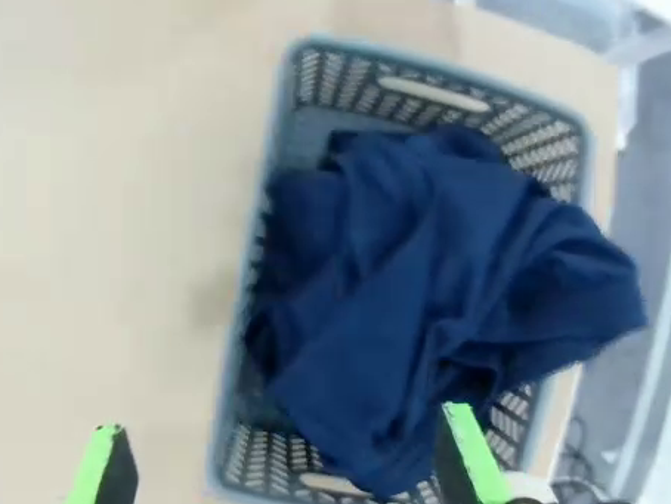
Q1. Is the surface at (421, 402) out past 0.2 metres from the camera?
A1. yes

